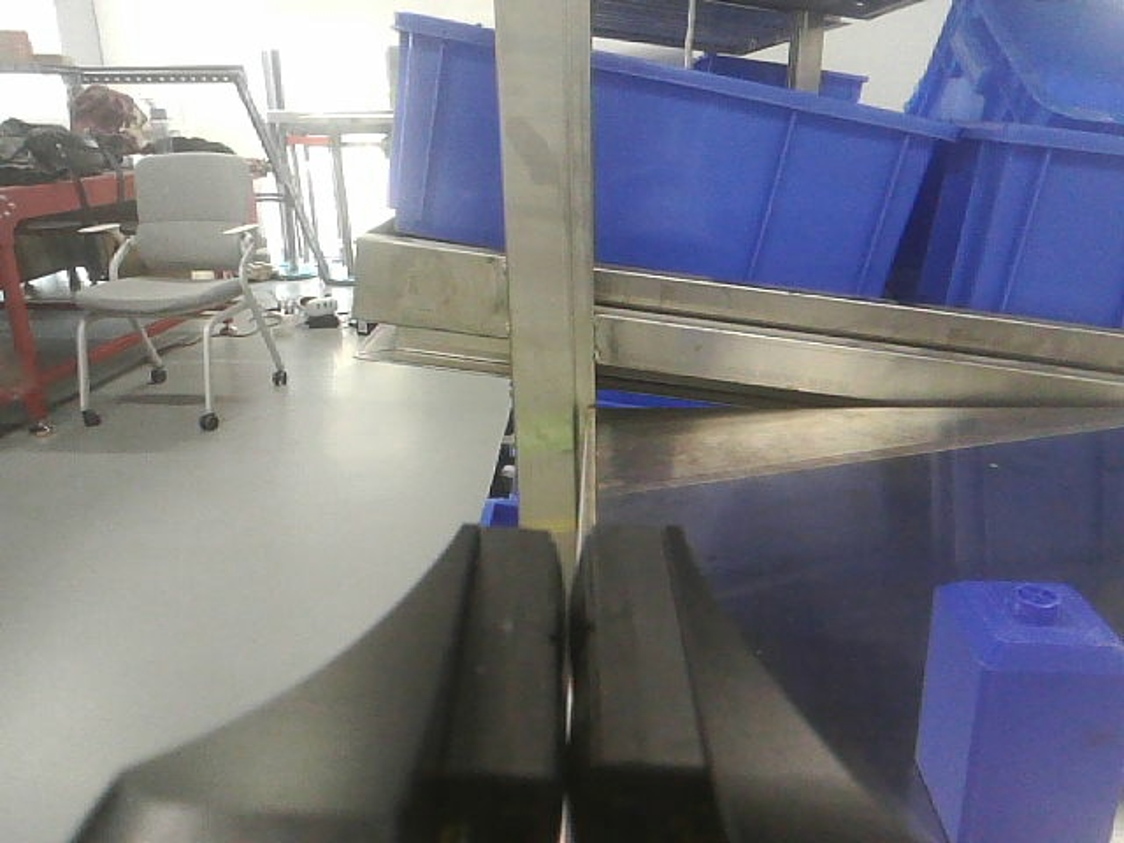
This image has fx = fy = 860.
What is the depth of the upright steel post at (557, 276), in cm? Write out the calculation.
Physical size ≈ 6.1 cm
Edges: (507, 277), (592, 276)
Size in pixels = sqrt((592 - 507)^2 + (277 - 276)^2) = 85 px
Depth = focal length * physical size / size in pixels = 860 * 6.1 / 85 = 61.7 cm
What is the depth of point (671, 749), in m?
0.07
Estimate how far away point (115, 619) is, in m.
1.68
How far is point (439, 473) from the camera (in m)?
2.29
